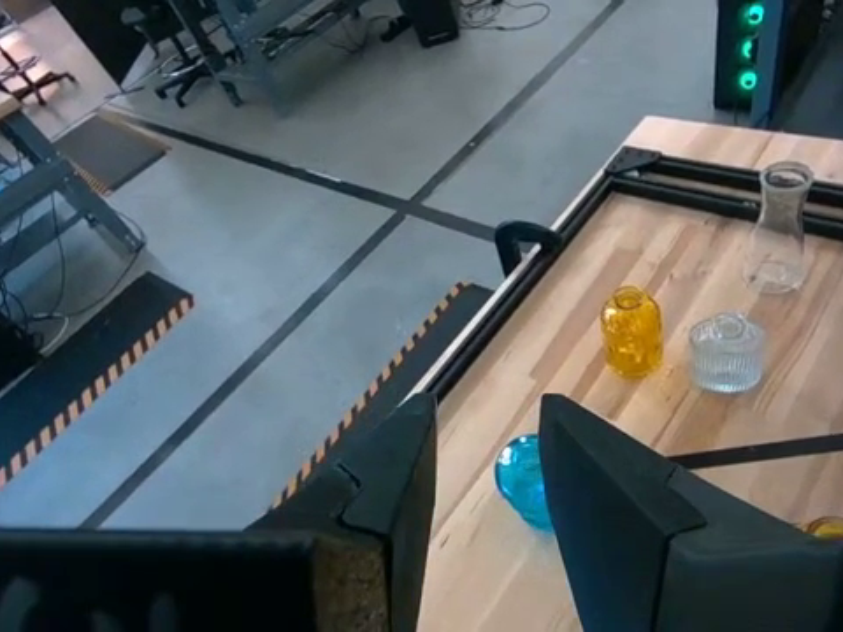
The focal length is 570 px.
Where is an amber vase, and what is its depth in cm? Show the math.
Location: (633, 315)
Opposite edges: (603, 334), (661, 329)
Apparent span = sqrt((661 - 603)^2 + (334 - 329)^2) = 58 px
True span: about 5.7 cm
Depth = focal length * true span / apparent span = 570 * 5.7 / 58 = 56.0 cm
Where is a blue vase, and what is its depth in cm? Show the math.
Location: (518, 476)
Opposite edges: (514, 440), (526, 520)
Apparent span = sqrt((526 - 514)^2 + (520 - 440)^2) = 81 px
True span: about 7.1 cm
Depth = focal length * true span / apparent span = 570 * 7.1 / 81 = 50.0 cm
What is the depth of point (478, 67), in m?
3.169
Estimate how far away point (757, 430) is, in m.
0.541
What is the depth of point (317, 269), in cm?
238.4
